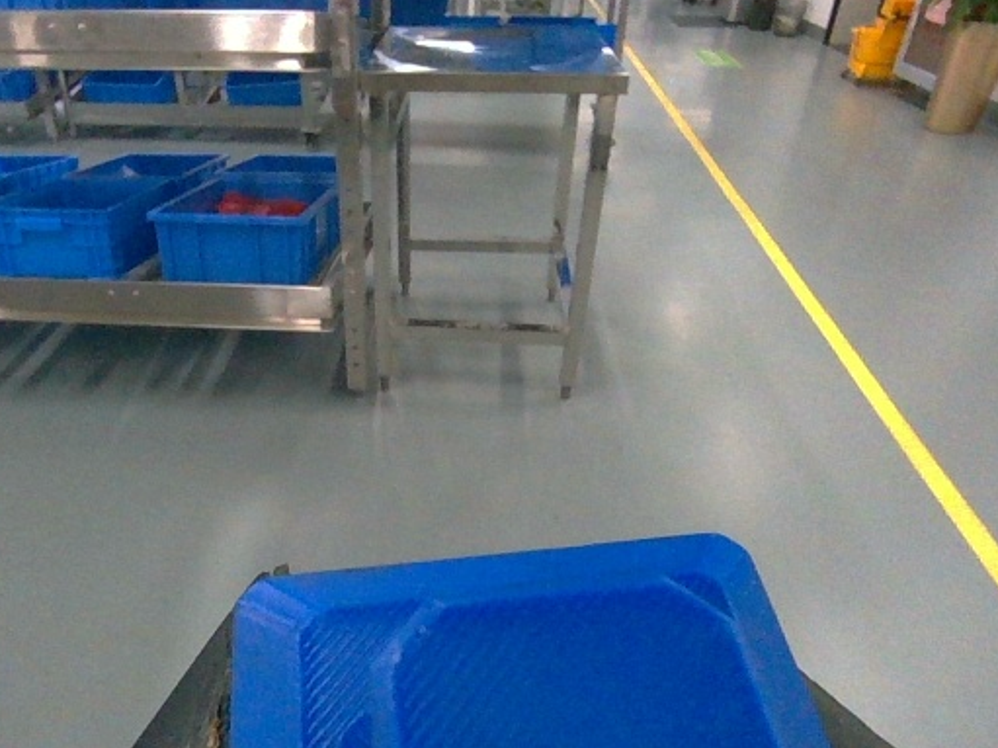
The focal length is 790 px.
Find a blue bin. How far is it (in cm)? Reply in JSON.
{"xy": [596, 707], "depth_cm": 6.4}
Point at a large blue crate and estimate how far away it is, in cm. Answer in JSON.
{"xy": [75, 229], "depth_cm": 176.2}
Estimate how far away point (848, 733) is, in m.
0.070
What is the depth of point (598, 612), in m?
0.068
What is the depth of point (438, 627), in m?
0.065
